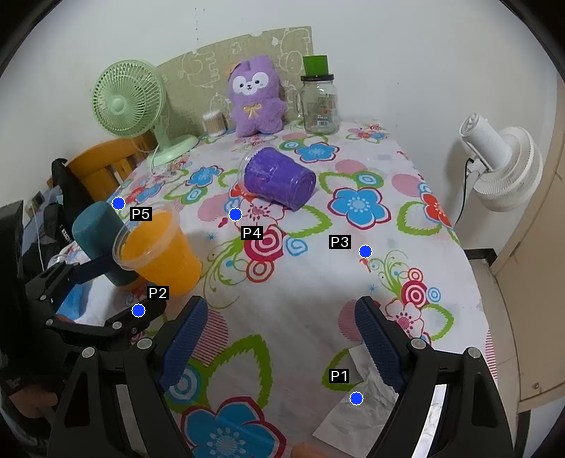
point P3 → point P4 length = 6.8 inches
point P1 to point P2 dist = 6.5 inches
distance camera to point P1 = 4.7 inches
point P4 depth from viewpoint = 11.2 inches
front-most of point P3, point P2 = Point P2
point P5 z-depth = 15.6 inches
